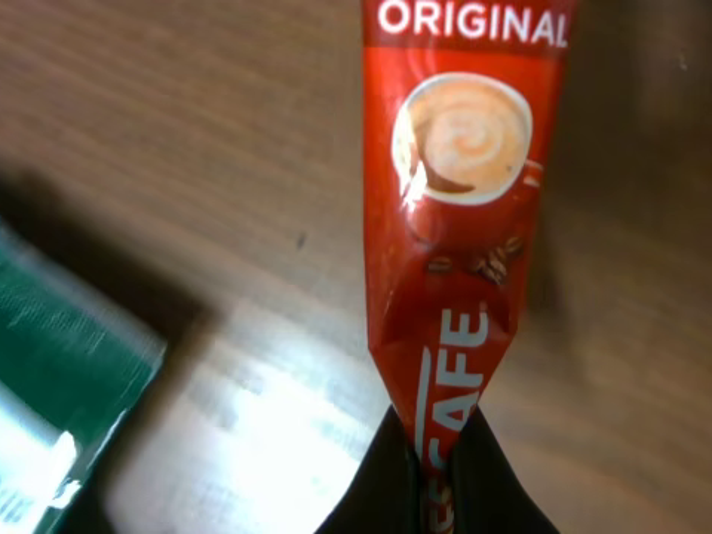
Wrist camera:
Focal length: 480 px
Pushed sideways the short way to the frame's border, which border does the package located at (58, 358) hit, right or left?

left

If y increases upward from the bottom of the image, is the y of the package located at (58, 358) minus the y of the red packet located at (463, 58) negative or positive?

negative

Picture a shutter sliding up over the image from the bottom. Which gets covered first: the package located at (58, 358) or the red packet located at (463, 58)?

the package

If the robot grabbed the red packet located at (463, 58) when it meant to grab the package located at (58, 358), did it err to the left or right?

right

